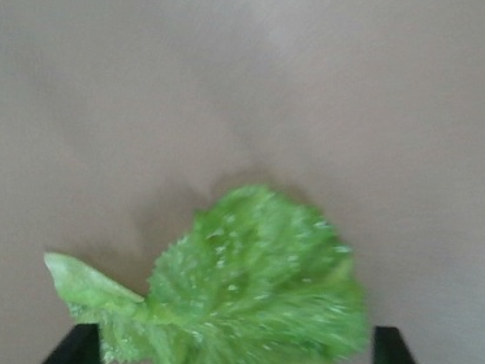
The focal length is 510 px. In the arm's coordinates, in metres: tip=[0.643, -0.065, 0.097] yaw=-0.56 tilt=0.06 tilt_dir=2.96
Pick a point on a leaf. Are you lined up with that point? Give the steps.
Leaf: pixel (245, 298)
Going straight down, the gripper lands at: (258, 269)
Offset right in the image ~ -0.007 m
Offset up in the image ~ -0.015 m
Image right, in the arm's axes = (cos(yaw), sin(yaw)) = (cos(-0.56), sin(-0.56)) = (0.847, -0.531)
Image up, in the arm's axes = (-sin(yaw), cos(yaw)) = (0.531, 0.847)
Move = offset right * image right + offset up * image up = -0.007 * (0.847, -0.531) + (-0.015) * (0.531, 0.847) = (-0.014, -0.009) m
Goal = tip + move = (0.643, -0.065) + (-0.014, -0.009) = (0.629, -0.074) m
Length of the move = sqrt((-0.014)**2 + (-0.009)**2) = 0.017 m
Lined up (within 0.02 m)? 0.017 < 0.02, so yes
